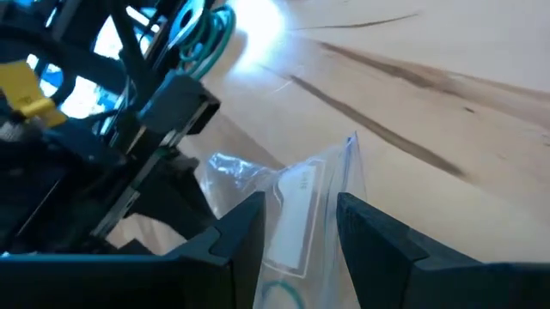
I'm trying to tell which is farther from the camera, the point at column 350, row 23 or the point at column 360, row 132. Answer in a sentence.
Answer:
That would be the point at column 350, row 23.
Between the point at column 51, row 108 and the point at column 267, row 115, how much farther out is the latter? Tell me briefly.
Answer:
Just about 6.8 cm.
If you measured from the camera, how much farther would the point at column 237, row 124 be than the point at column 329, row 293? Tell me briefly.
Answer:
Around 10.2 cm deeper.
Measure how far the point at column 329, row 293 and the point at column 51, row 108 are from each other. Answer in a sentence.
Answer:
The distance is about 17.0 cm.
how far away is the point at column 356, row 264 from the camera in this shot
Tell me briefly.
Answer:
8.6 cm or so.
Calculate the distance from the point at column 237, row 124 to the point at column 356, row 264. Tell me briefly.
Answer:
approx 17.1 cm
